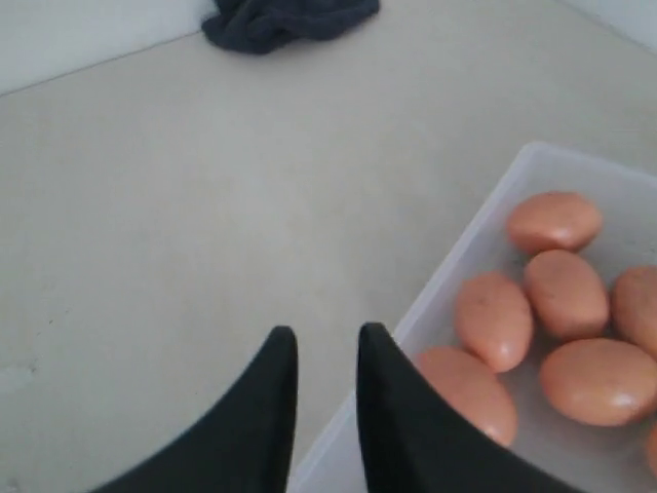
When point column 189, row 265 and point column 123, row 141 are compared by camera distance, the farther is point column 123, row 141.
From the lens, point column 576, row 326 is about 27.3 cm away.
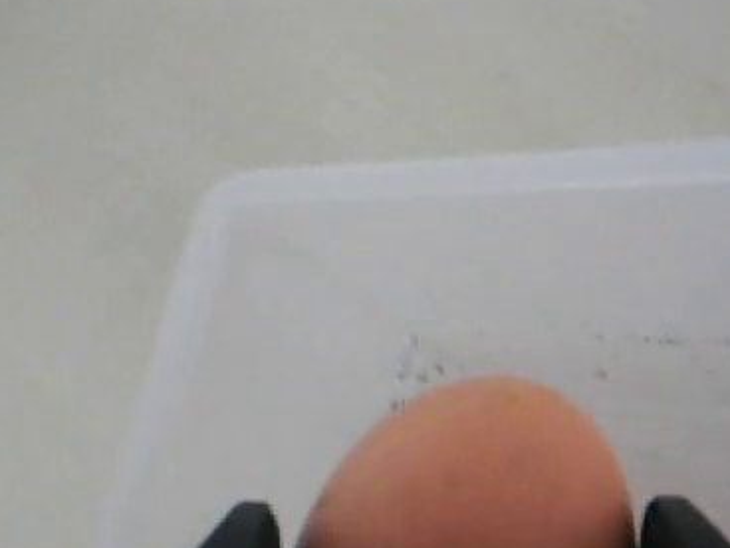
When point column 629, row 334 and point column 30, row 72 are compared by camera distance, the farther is point column 30, row 72.
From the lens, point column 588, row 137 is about 20.4 cm away.
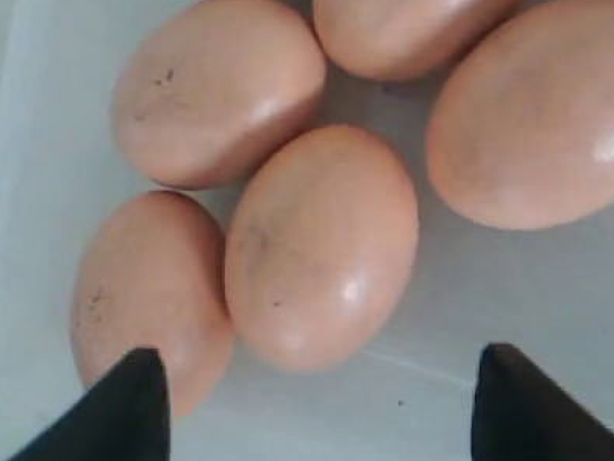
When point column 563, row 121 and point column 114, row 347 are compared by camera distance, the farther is point column 114, row 347.
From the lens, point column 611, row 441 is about 8.7 cm away.
